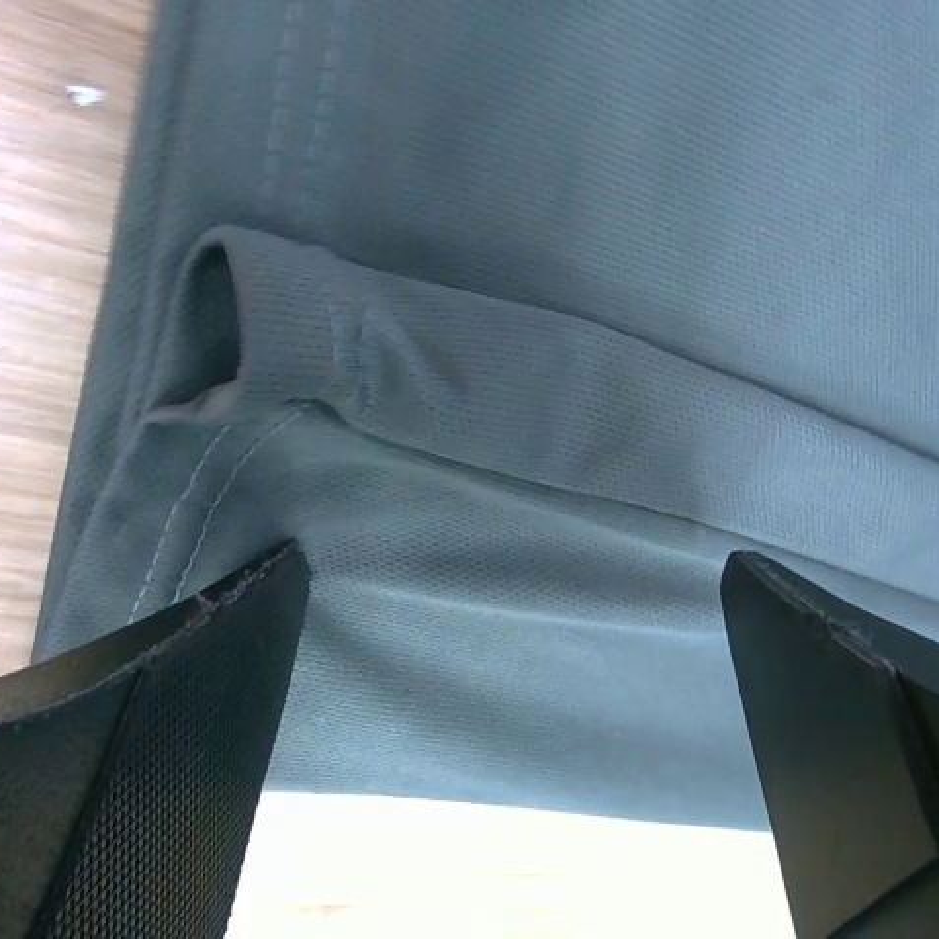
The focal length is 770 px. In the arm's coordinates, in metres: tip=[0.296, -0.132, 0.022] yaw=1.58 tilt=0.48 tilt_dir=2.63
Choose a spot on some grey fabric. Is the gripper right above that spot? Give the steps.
Grey fabric: at (531, 308)
Where the gripper would land: (503, 533)
Error right in the picture: about 0.004 m
Error up in the picture: about 0.048 m
Picture right, in the arm's axes = (cos(yaw), sin(yaw)) = (cos(1.58), sin(1.58)) = (-0.009, 1.000)
Picture up, in the arm's axes = (-sin(yaw), cos(yaw)) = (-1.000, -0.009)
Move = error right * picture right + error up * picture up = 0.004 * (-0.009, 1.000) + 0.048 * (-1.000, -0.009) = (-0.048, 0.004) m
New position = tip + move = (0.296, -0.132) + (-0.048, 0.004) = (0.248, -0.128) m
Length of the move = sqrt((-0.048)^2 + 0.004^2) = 0.048 m
Lined up (within 0.02 m)? 0.048 >= 0.02, so no
